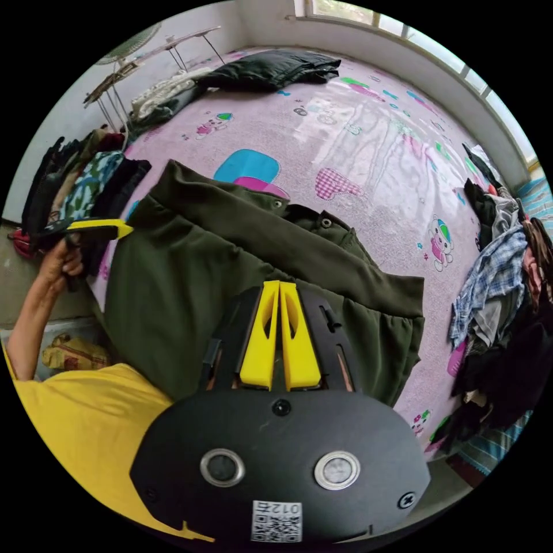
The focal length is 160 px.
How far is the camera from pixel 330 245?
210 millimetres

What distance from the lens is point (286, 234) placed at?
0.669 ft

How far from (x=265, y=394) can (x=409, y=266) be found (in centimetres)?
36.2

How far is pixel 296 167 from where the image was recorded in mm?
294

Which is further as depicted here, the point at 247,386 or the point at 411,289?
the point at 411,289

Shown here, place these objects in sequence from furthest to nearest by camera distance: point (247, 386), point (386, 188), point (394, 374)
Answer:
1. point (386, 188)
2. point (394, 374)
3. point (247, 386)

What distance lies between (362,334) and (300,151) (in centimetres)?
39.0

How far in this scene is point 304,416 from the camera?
0.041 m

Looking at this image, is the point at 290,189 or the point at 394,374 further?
the point at 290,189

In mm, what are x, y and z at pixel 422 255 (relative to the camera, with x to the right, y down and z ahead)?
(322, -59, 271)

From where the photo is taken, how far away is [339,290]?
20.6 cm

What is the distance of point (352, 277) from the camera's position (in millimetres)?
210

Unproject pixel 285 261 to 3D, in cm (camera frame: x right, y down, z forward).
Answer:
(0.9, -2.7, 20.5)

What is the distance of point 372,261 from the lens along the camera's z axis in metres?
0.266

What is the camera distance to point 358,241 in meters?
0.238

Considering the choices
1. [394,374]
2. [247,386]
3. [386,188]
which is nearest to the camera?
[247,386]

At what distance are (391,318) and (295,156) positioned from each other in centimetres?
37.5

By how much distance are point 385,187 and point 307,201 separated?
0.643 feet

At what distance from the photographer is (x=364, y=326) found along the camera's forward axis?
0.650 feet

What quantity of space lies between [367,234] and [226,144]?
39.7 centimetres

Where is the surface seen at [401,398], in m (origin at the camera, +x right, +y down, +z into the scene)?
(0.298, 0.280, 0.257)

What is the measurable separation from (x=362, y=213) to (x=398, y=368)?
0.290m

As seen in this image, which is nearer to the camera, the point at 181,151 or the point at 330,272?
the point at 330,272
